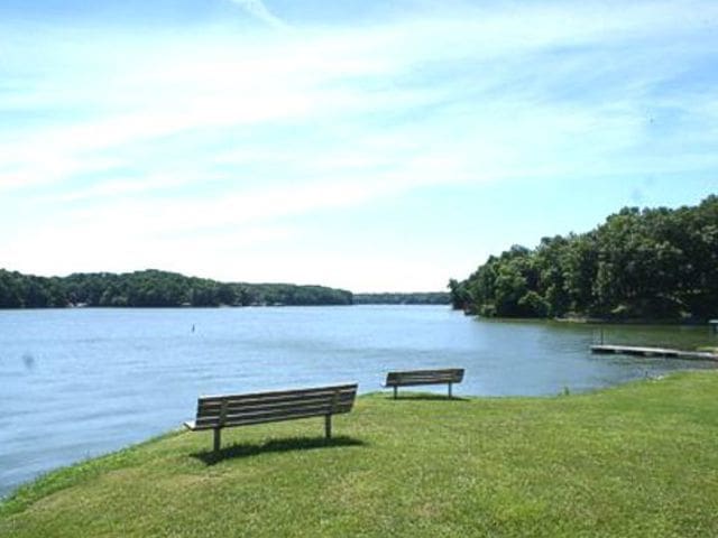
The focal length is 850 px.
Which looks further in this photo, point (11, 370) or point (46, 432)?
point (11, 370)

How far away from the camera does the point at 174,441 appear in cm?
1653

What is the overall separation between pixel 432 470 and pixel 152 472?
418cm

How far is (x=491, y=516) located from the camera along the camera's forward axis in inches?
362

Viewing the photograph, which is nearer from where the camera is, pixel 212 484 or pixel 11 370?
pixel 212 484

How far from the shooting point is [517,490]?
1020 cm

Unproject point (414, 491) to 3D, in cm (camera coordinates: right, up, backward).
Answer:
(67, -267, -1023)

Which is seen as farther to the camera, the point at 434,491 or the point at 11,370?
the point at 11,370

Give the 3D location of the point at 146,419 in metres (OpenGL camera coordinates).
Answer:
(-7.63, -5.42, -30.62)

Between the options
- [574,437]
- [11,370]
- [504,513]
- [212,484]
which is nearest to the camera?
[504,513]

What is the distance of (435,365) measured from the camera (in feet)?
176

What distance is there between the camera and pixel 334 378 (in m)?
45.6

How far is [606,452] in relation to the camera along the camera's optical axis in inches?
498

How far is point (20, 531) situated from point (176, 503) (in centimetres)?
184

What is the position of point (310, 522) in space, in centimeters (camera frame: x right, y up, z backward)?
(-53, -273, -918)

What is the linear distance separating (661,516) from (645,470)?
2259 millimetres

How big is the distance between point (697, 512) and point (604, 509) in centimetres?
100

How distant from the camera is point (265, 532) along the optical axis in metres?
8.92

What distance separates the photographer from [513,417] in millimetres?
17234

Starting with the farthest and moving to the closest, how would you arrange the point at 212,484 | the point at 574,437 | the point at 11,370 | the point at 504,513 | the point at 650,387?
the point at 11,370 > the point at 650,387 > the point at 574,437 > the point at 212,484 > the point at 504,513

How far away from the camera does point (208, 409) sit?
41.5ft

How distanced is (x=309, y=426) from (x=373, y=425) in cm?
136

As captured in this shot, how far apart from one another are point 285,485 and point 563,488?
344 cm
